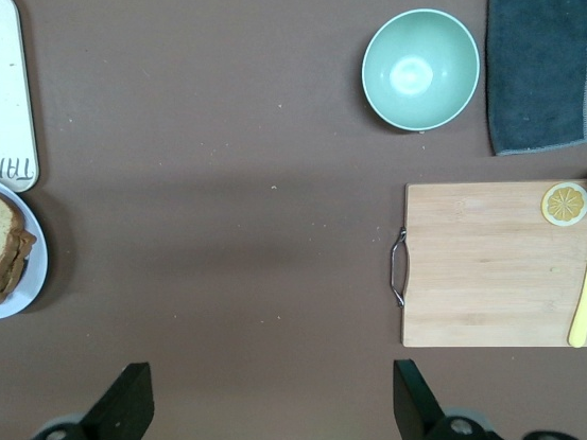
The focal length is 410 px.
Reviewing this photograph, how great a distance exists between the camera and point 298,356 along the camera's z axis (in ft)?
2.032

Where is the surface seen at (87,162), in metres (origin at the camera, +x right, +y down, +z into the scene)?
(-0.288, -0.080, 0.576)

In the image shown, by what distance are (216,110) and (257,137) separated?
0.065 meters

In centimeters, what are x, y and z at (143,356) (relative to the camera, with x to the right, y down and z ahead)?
(-23.2, 21.3, 64.0)

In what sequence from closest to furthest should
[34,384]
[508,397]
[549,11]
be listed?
[549,11] → [508,397] → [34,384]

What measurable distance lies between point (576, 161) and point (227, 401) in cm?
61.0

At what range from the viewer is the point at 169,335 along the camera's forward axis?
0.628 m

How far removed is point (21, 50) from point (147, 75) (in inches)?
6.66

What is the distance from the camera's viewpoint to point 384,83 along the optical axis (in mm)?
511

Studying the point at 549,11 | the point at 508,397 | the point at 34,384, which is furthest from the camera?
the point at 34,384

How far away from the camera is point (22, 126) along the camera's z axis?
22.35 inches

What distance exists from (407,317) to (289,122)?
1.050 feet

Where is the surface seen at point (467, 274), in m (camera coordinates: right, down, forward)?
(0.241, 0.075, 0.564)

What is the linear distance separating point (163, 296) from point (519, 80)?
22.35 inches

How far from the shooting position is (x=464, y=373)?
23.79 inches

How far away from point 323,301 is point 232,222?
0.173m

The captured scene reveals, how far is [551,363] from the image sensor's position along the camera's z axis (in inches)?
23.24

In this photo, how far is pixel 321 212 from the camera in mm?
567

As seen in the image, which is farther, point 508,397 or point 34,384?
point 34,384

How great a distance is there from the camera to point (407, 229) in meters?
0.557

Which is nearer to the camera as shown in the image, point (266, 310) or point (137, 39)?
point (137, 39)

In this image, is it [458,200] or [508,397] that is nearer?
[458,200]

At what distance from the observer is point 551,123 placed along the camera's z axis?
515 millimetres
